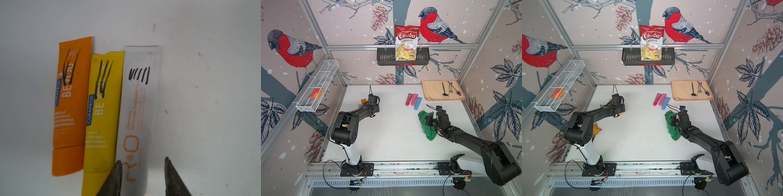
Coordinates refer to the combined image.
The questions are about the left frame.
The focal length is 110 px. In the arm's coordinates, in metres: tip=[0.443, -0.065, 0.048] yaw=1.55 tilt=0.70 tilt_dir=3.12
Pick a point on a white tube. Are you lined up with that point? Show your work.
White tube: at (137, 109)
Where the gripper would land if it went straight down: (141, 161)
Error right in the image ≈ -0.004 m
Error up in the image ≈ 0.046 m
Image right, in the arm's axes = (cos(yaw), sin(yaw)) = (cos(1.55), sin(1.55)) = (0.021, 1.000)
Image up, in the arm's axes = (-sin(yaw), cos(yaw)) = (-1.000, 0.021)
Move = error right × image right + error up × image up = -0.004 × (0.021, 1.000) + 0.046 × (-1.000, 0.021) = (-0.046, -0.003) m
New position = tip + move = (0.443, -0.065) + (-0.046, -0.003) = (0.397, -0.068) m
Length of the move = √((-0.046)² + (-0.003)²) = 0.046 m
Lined up (within 0.02 m)? 0.046 ≥ 0.02, so no
